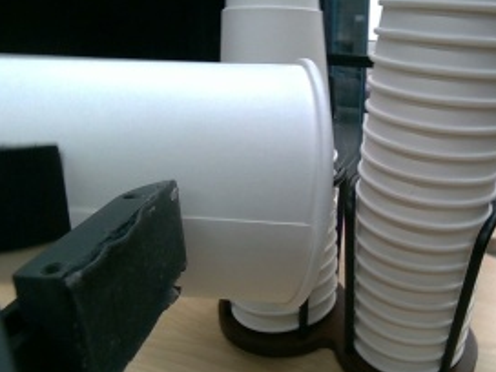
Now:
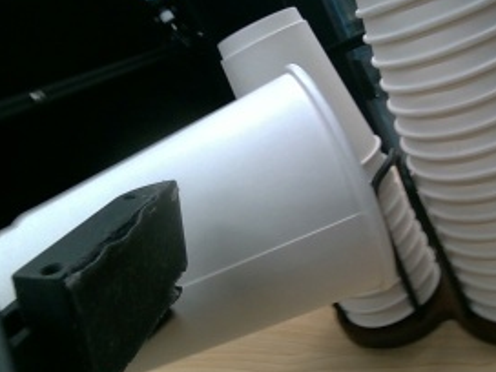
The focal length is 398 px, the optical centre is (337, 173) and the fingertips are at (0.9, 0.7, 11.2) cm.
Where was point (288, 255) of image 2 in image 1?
[217, 232]
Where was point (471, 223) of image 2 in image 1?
[389, 265]
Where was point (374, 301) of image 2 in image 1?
[265, 305]
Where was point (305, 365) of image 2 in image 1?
[168, 344]
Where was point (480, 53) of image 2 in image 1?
[467, 117]
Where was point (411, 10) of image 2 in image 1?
[429, 49]
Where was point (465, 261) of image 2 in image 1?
[368, 298]
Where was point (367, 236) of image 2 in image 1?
[304, 248]
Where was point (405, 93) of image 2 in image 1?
[386, 121]
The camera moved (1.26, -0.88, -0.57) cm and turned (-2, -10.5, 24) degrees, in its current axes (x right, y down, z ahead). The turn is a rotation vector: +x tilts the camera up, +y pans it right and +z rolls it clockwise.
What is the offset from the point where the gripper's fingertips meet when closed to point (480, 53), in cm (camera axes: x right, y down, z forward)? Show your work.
Same point in image 1: (467, 117)
Lens distortion: small
With the camera's turn undone = (467, 117) rotated by (2, 10.5, -24) degrees = (512, 30)
Shift in x = 512 - 480 = 32 px
Pixels from centre = 512 - 337 = 175 px
Depth = (focal length * move right - pixels from centre * move ahead) / shift = (398 * 1.26 - 175 * (-0.57)) / 32 = (501.48 - (-99.75)) / 32 = 601.23 / 32 = 18.8 cm
Right of the camera = (x - centre x) * depth / focal length = (480 - 337) * 18.8 / 398 = 6.8 cm
Down from the camera = (y - centre y) * depth / focal length = (53 - 173) * 18.8 / 398 = -5.7 cm
From the fingertips = (right, down, depth) - fingertips = (6.8, -5.7, 18.8) - (0.9, 0.7, 11.2) = (5.9, -6.4, 7.6) cm
Would closing now pinch that exact spot? no
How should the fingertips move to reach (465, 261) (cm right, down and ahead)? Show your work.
Same point in image 1: (368, 298)
Lens distortion: small
With the camera's turn undone = (368, 298) rotated by (2, 10.5, -24) degrees = (488, 249)
Shift in x = 488 - 465 = 23 px
Pixels from centre = 488 - 337 = 151 px
Depth = (focal length * move right - pixels from centre * move ahead) / shift = (398 * 1.26 - 151 * (-0.57)) / 23 = (501.48 - (-86.07)) / 23 = 587.55 / 23 = 25.5 cm
Right of the camera = (x - centre x) * depth / focal length = (465 - 337) * 25.5 / 398 = 8.2 cm
Down from the camera = (y - centre y) * depth / focal length = (261 - 173) * 25.5 / 398 = 5.6 cm
From the fingertips = (right, down, depth) - fingertips = (8.2, 5.6, 25.5) - (0.9, 0.7, 11.2) = (7.3, 4.9, 14.3) cm
Would closing now pinch that exact spot? no
